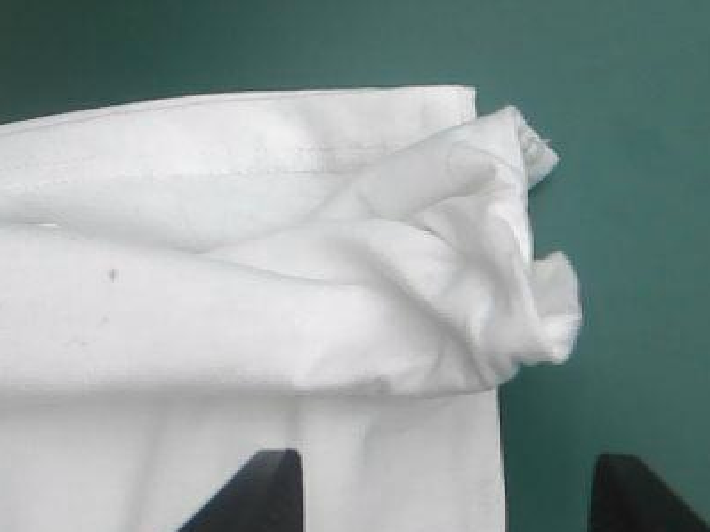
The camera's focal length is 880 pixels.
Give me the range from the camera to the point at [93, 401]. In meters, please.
Maybe 0.232 m.
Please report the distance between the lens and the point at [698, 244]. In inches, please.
I'd say 9.3 in.
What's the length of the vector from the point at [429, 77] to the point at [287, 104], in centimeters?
Close to 4.0 cm.
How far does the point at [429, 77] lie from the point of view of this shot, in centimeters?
Somewhere near 24.8 cm.
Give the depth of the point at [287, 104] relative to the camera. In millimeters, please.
Looks like 246 mm.
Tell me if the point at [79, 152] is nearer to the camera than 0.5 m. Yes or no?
Yes
